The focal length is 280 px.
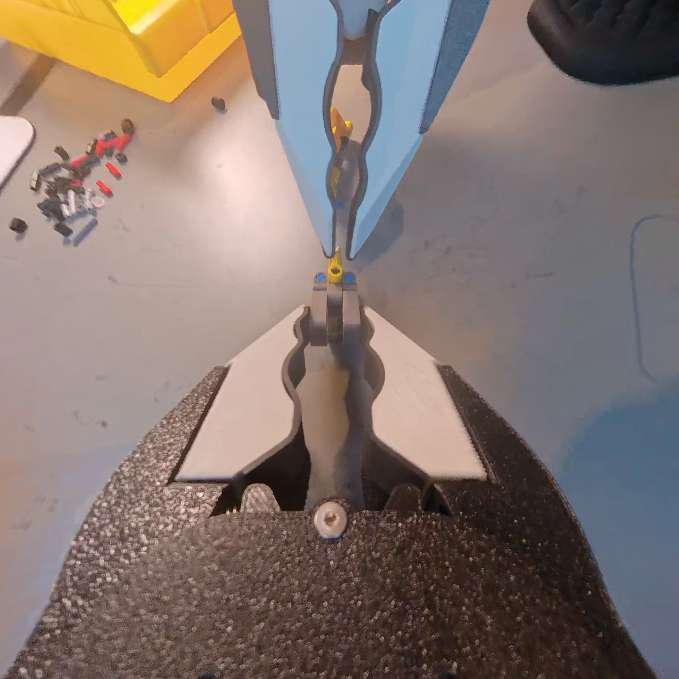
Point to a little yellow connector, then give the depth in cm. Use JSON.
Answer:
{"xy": [335, 273], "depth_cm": 15.8}

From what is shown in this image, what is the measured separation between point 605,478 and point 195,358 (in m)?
0.22

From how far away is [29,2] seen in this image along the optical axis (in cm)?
22.8

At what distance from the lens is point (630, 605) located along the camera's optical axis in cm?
11.5

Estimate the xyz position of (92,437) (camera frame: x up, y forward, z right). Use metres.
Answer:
(-0.056, 0.162, -0.141)

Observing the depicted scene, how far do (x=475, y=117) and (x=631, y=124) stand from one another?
101 millimetres

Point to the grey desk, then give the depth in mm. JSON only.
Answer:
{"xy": [184, 294], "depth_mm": 188}

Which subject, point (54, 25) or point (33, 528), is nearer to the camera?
point (33, 528)

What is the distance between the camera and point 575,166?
188 millimetres

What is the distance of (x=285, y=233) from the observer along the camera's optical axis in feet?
0.64

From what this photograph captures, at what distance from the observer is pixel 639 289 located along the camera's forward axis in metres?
0.16

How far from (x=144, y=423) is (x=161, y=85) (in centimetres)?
26.9

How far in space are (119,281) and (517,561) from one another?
0.808 feet

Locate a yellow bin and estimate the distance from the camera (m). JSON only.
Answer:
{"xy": [121, 40], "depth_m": 0.207}

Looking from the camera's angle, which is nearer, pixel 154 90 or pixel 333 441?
pixel 333 441

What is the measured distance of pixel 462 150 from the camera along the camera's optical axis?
20.2 centimetres

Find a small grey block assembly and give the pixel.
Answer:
(334, 316)

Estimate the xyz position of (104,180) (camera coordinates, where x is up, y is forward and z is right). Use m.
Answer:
(0.128, 0.229, -0.189)

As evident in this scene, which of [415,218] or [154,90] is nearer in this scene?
[415,218]

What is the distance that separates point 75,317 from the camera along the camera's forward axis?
7.48 inches

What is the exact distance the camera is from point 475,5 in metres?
0.10
